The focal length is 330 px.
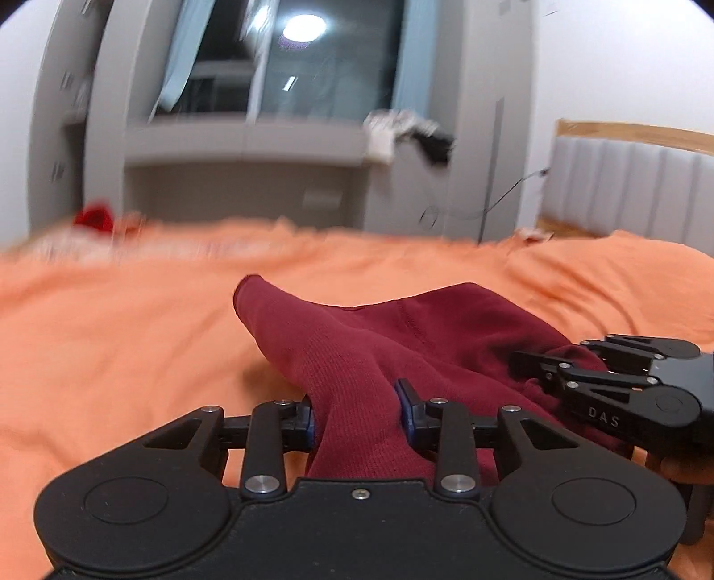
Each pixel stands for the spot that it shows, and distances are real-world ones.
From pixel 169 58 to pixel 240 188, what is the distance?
1.12 metres

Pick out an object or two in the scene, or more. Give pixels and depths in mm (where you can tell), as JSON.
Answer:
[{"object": "padded headboard", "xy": [634, 187], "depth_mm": 904}, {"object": "dark red knitted garment", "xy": [357, 339]}, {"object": "orange bedsheet", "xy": [111, 339], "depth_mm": 269}]

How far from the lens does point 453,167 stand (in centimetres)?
175.4

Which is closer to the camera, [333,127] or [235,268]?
[235,268]

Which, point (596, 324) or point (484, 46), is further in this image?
point (484, 46)

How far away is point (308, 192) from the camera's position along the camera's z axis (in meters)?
2.15

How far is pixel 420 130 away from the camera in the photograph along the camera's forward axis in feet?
5.45

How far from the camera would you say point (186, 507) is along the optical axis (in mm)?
52

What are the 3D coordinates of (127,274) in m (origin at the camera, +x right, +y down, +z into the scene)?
(-0.333, -0.049, 0.385)

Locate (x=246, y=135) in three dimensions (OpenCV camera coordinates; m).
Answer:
(-0.597, -0.880, 1.462)

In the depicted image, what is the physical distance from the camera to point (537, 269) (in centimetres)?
60.2

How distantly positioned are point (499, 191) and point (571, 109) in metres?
0.73

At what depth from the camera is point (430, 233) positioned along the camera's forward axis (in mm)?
1874

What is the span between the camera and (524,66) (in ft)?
5.12

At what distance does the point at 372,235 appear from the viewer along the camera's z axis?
1808mm

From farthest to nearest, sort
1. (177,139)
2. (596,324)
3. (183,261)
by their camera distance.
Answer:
(177,139)
(183,261)
(596,324)

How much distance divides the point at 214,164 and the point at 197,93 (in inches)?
26.83

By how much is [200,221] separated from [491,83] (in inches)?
82.78
